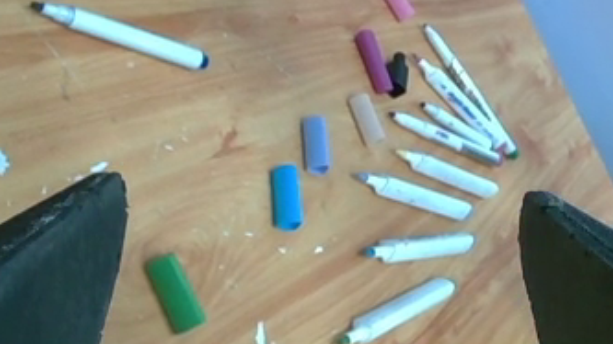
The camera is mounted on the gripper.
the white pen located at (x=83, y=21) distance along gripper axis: 136mm.
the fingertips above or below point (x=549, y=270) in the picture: Above.
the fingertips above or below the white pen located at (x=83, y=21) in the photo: Below.
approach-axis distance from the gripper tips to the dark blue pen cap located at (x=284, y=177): 119mm.
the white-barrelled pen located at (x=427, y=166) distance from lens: 461mm.
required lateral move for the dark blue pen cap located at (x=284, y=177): Left.
